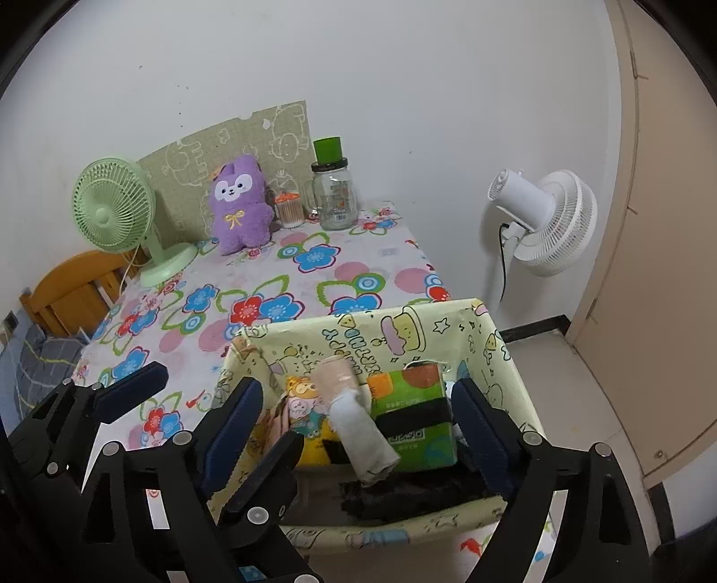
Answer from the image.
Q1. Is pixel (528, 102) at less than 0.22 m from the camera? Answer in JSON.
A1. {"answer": false}

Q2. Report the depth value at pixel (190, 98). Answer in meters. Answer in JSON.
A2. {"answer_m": 0.412}

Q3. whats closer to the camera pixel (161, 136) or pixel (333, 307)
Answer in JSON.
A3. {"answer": "pixel (333, 307)"}

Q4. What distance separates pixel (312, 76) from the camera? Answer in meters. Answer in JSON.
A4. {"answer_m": 0.441}

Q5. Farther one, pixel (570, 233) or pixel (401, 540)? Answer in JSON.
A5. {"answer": "pixel (570, 233)"}

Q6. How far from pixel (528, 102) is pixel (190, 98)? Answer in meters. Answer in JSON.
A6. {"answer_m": 0.855}

